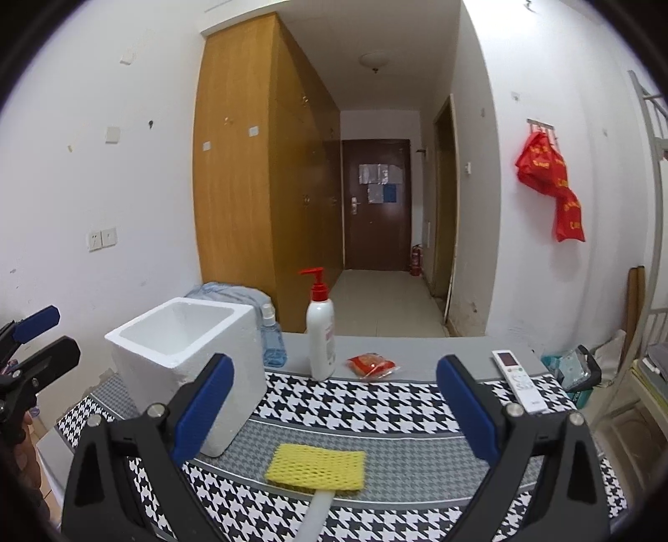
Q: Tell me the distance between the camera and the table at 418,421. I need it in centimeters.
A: 32.7 cm
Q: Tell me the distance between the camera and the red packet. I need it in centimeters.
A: 44.0 cm
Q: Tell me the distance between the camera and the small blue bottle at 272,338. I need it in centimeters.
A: 47.0 cm
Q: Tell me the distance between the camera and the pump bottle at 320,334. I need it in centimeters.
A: 41.0 cm
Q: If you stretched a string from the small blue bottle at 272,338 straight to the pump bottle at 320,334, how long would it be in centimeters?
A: 11.6 cm
